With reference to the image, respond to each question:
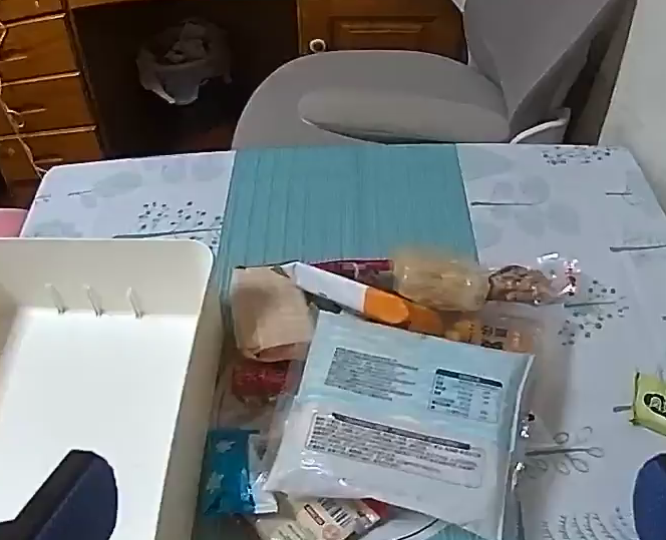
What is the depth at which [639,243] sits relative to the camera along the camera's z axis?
1.769ft

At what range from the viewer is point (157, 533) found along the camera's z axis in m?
0.30

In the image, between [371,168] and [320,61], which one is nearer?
[371,168]

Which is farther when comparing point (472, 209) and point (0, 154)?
point (0, 154)

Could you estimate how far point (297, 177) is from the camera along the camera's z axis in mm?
602

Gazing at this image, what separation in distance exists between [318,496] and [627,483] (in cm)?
22.5

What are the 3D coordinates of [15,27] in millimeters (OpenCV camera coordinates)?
(-689, -523, 1138)

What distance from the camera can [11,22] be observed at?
1.13m

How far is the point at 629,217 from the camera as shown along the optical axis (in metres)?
0.56

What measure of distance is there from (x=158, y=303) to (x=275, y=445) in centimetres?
15.5

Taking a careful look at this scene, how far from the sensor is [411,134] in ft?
2.08

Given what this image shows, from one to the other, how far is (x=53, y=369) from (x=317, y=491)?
0.822 feet

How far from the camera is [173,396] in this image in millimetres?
447

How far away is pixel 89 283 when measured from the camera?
18.60 inches

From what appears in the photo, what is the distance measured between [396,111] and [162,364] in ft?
1.18

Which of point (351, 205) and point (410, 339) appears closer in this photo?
point (410, 339)

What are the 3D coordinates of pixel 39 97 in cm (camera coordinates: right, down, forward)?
(-68.2, -39.9, 128.3)
